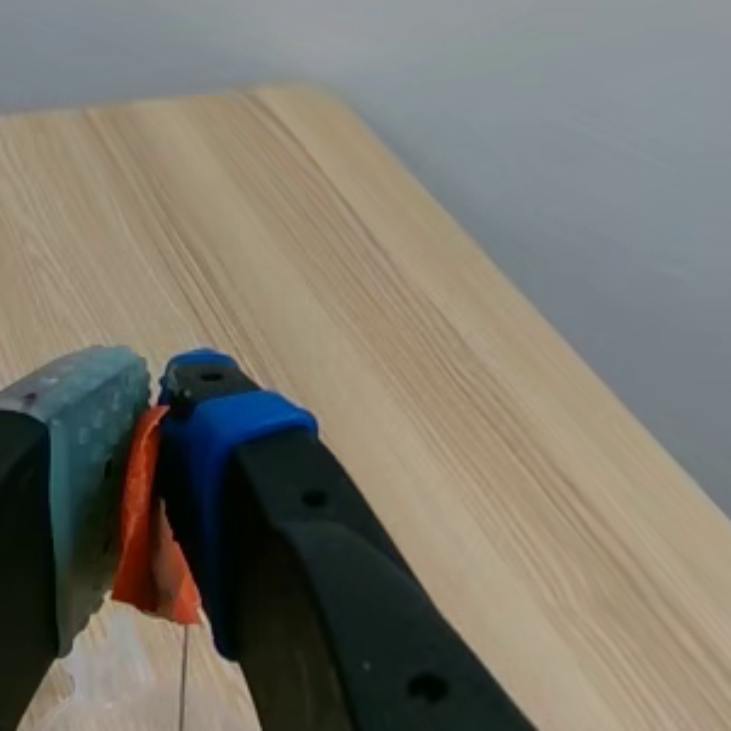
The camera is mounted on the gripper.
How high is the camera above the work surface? Approx. 16.5 inches.
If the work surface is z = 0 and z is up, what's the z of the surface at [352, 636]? Approx. 14.1 inches.
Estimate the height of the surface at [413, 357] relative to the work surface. Approx. 0.0 inches.
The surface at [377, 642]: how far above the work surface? Approx. 14.1 inches.
